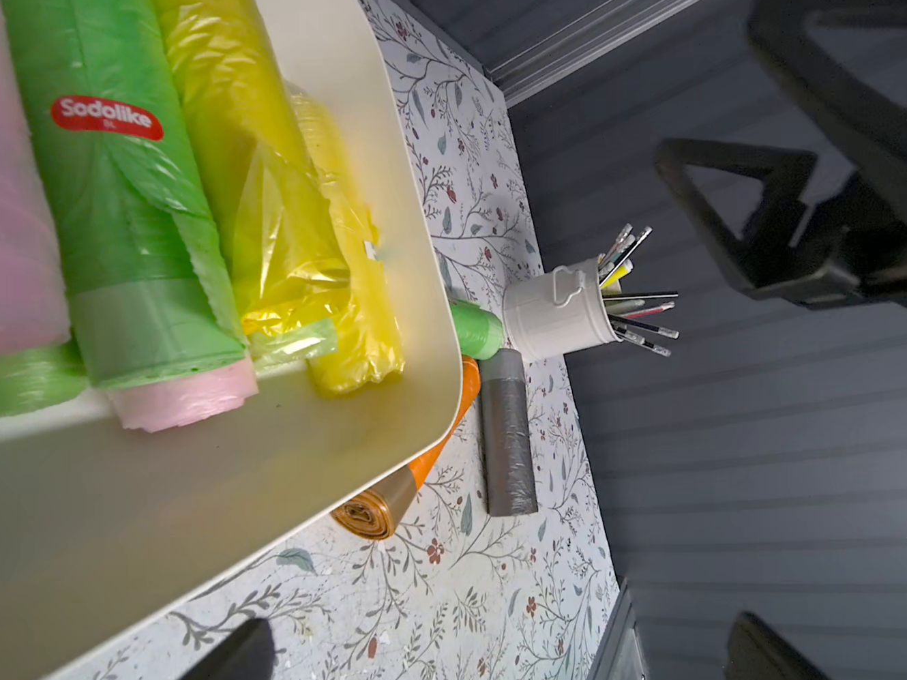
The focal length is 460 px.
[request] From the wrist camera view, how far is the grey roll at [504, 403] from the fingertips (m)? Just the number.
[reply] 0.327
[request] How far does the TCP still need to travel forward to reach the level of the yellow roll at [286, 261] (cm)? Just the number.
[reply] 10.7
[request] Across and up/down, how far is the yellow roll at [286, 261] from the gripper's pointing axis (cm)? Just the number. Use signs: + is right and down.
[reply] (-7.7, -4.8)
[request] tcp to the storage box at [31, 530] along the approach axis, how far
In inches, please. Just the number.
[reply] 2.3
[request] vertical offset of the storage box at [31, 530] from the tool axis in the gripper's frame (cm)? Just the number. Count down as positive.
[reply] 2.9
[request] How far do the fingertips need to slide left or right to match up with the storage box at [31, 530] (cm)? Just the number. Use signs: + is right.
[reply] -16.3
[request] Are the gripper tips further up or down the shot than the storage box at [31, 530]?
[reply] down
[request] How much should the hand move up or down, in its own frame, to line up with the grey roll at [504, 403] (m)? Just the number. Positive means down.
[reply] 0.121
